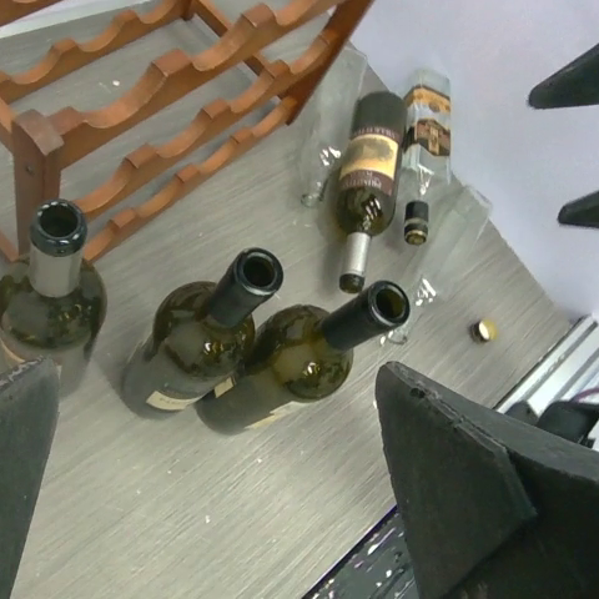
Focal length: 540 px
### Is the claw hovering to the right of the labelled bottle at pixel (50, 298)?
Yep

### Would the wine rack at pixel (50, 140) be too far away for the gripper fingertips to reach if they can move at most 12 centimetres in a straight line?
Yep

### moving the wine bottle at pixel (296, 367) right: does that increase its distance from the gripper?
Yep

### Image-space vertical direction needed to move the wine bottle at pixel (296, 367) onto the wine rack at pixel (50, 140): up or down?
Up

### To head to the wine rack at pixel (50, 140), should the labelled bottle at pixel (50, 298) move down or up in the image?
Up

